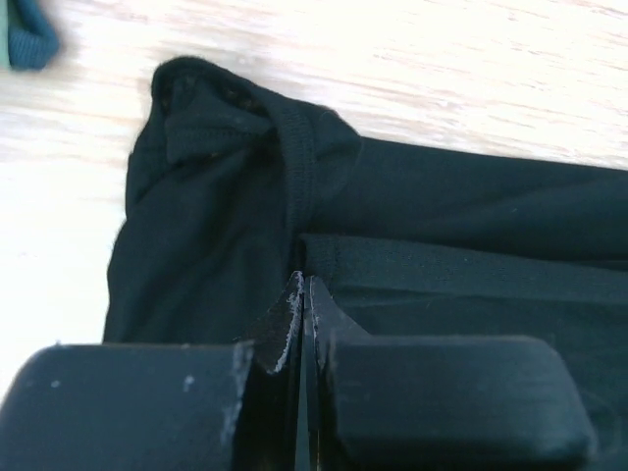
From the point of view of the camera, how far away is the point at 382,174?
0.771 feet

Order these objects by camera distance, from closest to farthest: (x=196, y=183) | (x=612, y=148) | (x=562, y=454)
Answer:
(x=562, y=454) → (x=196, y=183) → (x=612, y=148)

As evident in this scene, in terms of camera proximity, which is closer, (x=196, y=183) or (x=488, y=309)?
(x=196, y=183)

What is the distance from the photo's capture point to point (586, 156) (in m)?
0.264

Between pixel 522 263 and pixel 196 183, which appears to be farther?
pixel 522 263

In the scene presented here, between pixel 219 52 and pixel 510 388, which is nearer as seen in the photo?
pixel 510 388

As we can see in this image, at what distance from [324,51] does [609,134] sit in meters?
0.208

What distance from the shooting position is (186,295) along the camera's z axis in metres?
0.216

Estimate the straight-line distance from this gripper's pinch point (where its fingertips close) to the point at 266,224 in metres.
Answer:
0.079

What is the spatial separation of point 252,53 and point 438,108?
0.118 meters

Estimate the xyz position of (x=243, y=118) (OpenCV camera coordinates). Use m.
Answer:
(-0.038, -0.063, 0.204)

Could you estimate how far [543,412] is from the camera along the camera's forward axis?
31 millimetres

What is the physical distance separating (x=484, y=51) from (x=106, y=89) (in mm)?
228

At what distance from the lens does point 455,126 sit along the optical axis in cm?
24.5

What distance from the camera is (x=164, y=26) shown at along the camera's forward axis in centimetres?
20.9

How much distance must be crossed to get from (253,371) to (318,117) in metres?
0.194

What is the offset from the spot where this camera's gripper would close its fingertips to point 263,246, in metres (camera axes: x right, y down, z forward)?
(-0.026, -0.013, 0.070)

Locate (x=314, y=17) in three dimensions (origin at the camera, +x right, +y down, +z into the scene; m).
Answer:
(0.000, -0.129, 0.223)

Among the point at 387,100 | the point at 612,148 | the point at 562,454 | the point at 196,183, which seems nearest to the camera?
the point at 562,454

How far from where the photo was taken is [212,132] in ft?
0.670

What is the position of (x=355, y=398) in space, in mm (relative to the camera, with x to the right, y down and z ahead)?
(3, 13, 32)

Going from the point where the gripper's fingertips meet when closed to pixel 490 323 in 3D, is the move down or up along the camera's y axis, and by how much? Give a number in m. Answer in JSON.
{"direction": "down", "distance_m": 0.037}

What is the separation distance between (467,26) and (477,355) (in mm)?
264

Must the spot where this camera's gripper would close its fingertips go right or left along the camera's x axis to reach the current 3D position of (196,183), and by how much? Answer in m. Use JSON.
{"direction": "left", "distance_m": 0.060}

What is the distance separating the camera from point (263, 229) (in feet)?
0.720

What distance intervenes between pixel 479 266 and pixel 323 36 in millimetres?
164

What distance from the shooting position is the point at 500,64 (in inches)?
9.72
